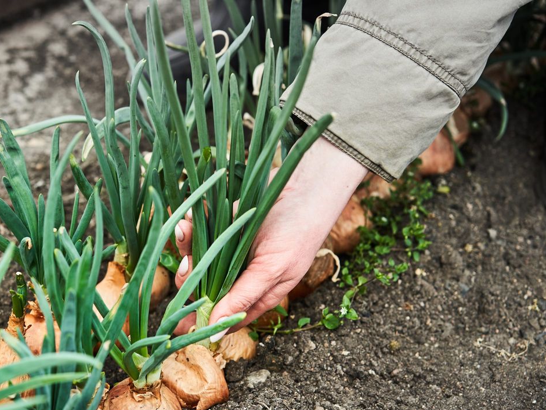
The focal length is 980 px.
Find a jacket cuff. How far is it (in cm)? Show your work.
Pixel: (376, 94)
Opposite edges: (317, 44), (431, 140)
Span in pixels = √((431 − 317)² + (140 − 44)²) = 149 px
Real span ≈ 12.8 cm
Depth = focal length × real span ÷ span in pixels = 980 × 12.8 ÷ 149 = 84.2 cm
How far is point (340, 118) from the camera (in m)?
0.84
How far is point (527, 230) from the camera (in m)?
1.12
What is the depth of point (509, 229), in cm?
111.6
